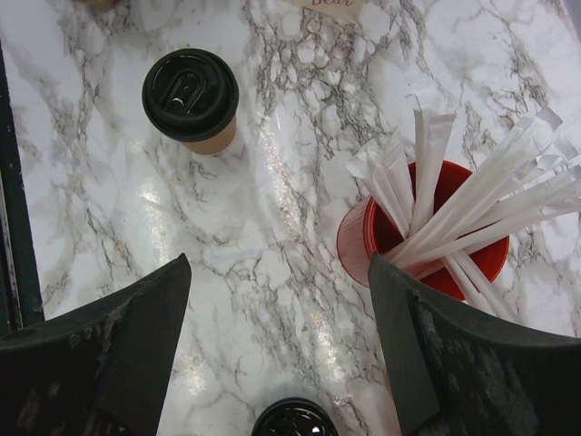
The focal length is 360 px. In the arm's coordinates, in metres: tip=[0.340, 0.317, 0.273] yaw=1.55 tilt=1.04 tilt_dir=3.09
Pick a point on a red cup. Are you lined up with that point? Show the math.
Red cup: at (366, 232)
Where the gripper would land if it went straight down: (275, 275)
Offset right in the picture: about 0.068 m
Offset up in the picture: about 0.029 m
Picture right, in the arm's axes = (cos(yaw), sin(yaw)) = (cos(1.55), sin(1.55)) = (0.021, 1.000)
Picture up, in the arm's axes = (-sin(yaw), cos(yaw)) = (-1.000, 0.021)
Move = offset right * picture right + offset up * picture up = 0.068 * (0.021, 1.000) + 0.029 * (-1.000, 0.021) = (-0.028, 0.069) m
Goal = tip + move = (0.340, 0.317) + (-0.028, 0.069) = (0.312, 0.386) m
Length of the move = sqrt((-0.028)^2 + 0.069^2) = 0.074 m
Lined up (within 0.02 m)? 0.074 >= 0.02, so no
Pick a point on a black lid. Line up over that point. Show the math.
Black lid: at (191, 86)
Where the gripper would land if it went straight down: (275, 275)
Offset right in the picture: about -0.075 m
Offset up in the picture: about 0.166 m
Picture right, in the arm's axes = (cos(yaw), sin(yaw)) = (cos(1.55), sin(1.55)) = (0.021, 1.000)
Picture up, in the arm's axes = (-sin(yaw), cos(yaw)) = (-1.000, 0.021)
Move = offset right * picture right + offset up * picture up = -0.075 * (0.021, 1.000) + 0.166 * (-1.000, 0.021) = (-0.168, -0.072) m
Goal = tip + move = (0.340, 0.317) + (-0.168, -0.072) = (0.172, 0.245) m
Length of the move = sqrt((-0.168)^2 + (-0.072)^2) = 0.183 m
Already lined up (within 0.02 m)? 0.183 >= 0.02, so no
